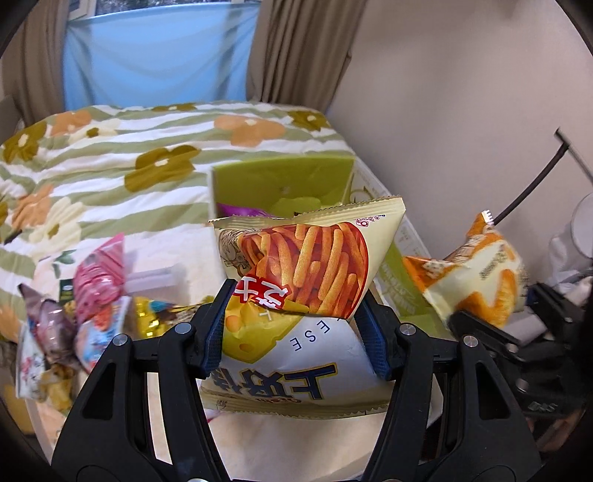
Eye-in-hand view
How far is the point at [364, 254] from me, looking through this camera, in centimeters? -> 9.1 centimetres
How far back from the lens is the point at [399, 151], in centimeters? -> 89.5 centimetres
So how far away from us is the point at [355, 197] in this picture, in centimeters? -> 38.8 centimetres
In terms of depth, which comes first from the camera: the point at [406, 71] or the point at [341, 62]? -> the point at [406, 71]
